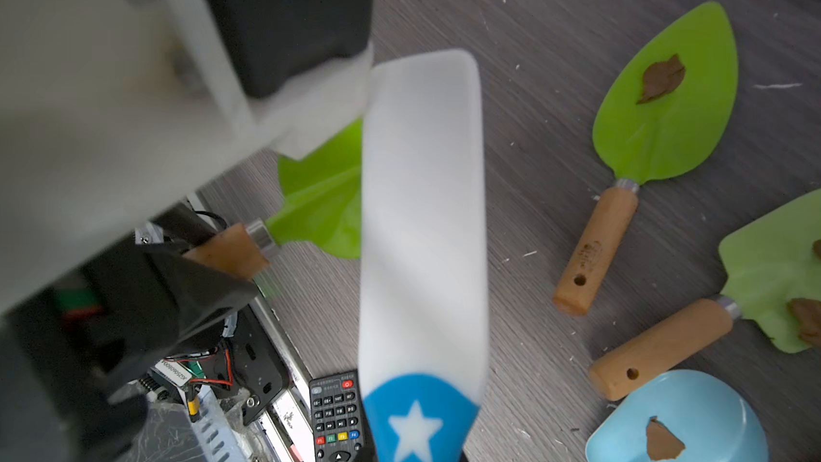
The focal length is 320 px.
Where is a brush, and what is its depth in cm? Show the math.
Location: (423, 210)
Opposite edges: (359, 306), (488, 306)
Span in pixels = 488 - 359 = 129 px
Physical span ≈ 3.1 cm
Depth = focal length · physical span / span in pixels = 320 · 3.1 / 129 = 7.7 cm
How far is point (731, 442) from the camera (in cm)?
18.2
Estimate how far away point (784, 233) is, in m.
0.19
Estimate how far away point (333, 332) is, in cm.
28.3
